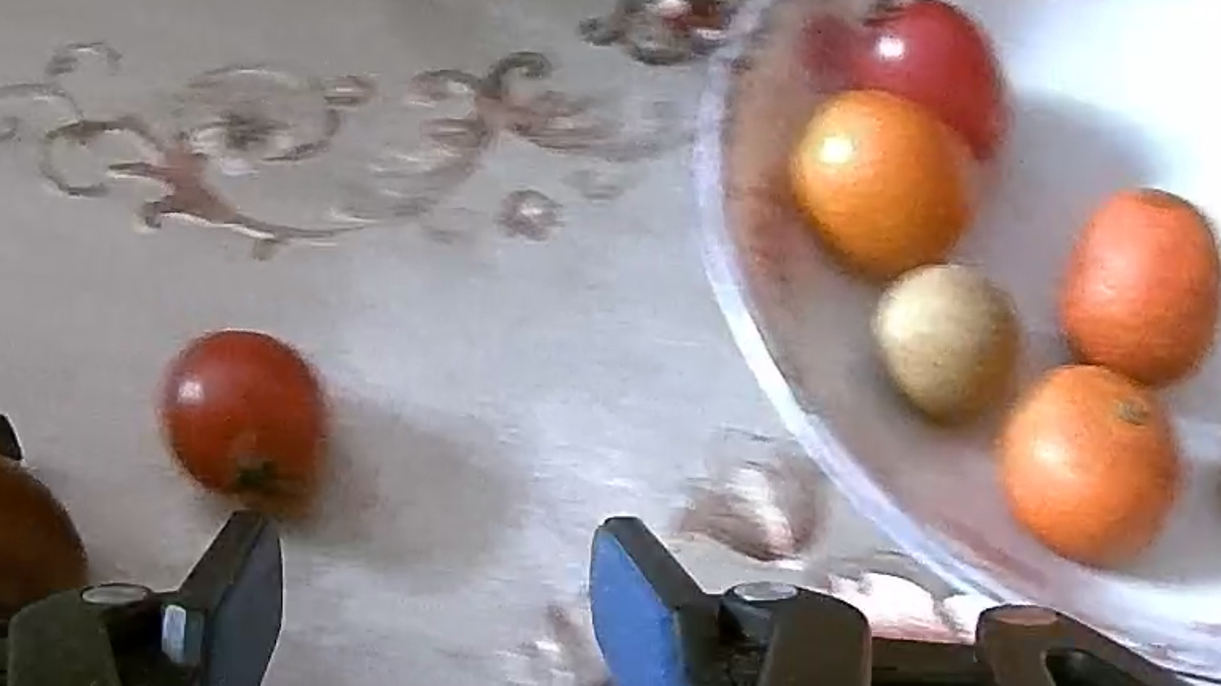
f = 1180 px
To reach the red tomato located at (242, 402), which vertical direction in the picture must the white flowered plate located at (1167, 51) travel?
down
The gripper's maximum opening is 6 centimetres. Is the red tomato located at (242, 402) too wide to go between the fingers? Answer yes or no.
No
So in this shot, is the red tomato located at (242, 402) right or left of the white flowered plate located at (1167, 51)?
left
